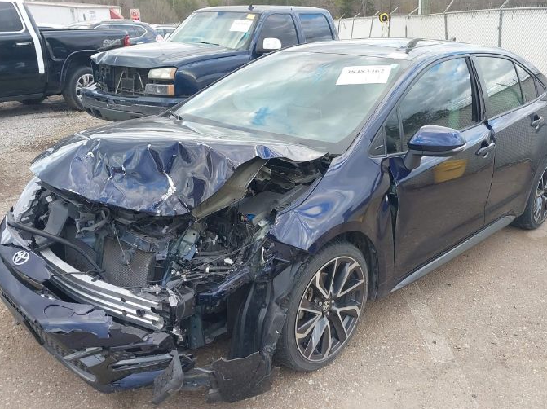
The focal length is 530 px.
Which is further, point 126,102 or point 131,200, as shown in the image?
point 126,102

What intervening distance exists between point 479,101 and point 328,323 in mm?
2043

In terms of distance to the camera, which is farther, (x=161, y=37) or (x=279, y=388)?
(x=161, y=37)

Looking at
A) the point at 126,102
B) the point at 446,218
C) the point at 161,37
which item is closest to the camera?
the point at 446,218

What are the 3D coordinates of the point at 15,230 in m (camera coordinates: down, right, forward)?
(0.15, -1.41, 2.95)

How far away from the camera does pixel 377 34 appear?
21.5 meters

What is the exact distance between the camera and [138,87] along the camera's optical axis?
264 inches

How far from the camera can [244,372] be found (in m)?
2.41

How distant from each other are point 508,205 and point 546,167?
2.47ft

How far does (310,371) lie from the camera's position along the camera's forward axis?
2.89 metres

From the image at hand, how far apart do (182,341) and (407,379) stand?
4.23 feet

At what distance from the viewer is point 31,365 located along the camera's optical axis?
2.94m

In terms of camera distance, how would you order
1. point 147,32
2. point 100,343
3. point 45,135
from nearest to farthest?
point 100,343 → point 45,135 → point 147,32

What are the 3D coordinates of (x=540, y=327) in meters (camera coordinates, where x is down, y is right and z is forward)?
(0.80, 1.74, 3.42)

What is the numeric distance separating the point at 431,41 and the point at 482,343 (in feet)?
7.44

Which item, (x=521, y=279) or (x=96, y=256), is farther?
(x=521, y=279)

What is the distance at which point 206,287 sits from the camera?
8.02ft

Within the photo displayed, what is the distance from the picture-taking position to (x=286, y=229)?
8.34ft

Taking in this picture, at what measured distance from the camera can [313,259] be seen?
8.81ft

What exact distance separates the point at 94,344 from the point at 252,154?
45.5 inches

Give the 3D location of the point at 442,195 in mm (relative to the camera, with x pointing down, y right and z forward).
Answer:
(-60, 1084, 3382)

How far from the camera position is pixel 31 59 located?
28.6ft

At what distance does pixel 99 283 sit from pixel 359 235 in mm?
1379
